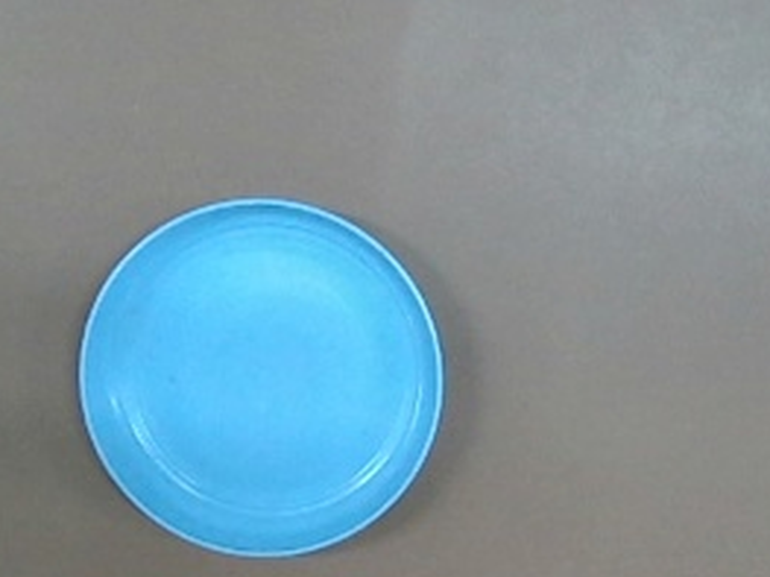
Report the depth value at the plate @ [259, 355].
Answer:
632 mm
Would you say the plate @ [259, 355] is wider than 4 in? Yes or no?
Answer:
Yes
